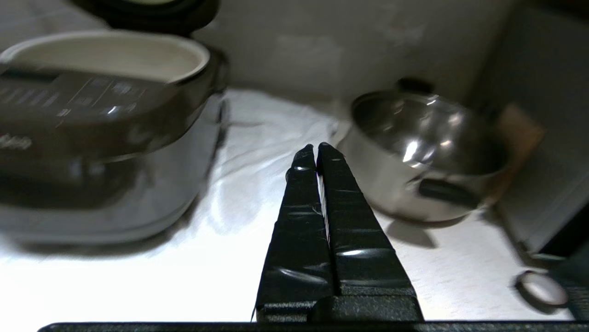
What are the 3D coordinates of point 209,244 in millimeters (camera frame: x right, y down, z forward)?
(-106, 97, 369)

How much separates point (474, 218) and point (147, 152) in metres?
0.495

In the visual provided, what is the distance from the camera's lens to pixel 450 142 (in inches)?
21.55

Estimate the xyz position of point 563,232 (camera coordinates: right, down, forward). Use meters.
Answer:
(0.334, 0.081, 0.365)

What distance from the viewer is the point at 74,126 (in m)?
0.230

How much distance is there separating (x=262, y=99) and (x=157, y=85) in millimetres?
383

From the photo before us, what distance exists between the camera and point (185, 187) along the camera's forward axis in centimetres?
32.9

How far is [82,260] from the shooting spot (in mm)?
334

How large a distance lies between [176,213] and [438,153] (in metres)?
0.464

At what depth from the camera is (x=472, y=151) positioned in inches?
20.41

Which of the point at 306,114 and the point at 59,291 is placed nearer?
the point at 59,291

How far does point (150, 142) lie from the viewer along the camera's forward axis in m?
0.265

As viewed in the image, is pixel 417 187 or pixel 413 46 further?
pixel 413 46

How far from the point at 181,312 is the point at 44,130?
0.208 m

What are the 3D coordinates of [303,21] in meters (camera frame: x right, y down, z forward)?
(0.017, -0.294, 0.597)

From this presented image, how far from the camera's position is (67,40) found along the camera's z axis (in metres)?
0.432

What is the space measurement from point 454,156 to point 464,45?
0.783 feet

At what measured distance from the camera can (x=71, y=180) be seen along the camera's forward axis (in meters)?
0.249

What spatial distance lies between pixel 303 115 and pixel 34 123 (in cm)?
46.0

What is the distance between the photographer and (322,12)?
0.584m

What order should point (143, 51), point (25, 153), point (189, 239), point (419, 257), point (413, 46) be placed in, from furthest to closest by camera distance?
point (413, 46)
point (143, 51)
point (419, 257)
point (189, 239)
point (25, 153)

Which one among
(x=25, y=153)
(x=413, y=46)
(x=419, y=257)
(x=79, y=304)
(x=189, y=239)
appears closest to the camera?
(x=25, y=153)

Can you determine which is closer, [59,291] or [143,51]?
[59,291]
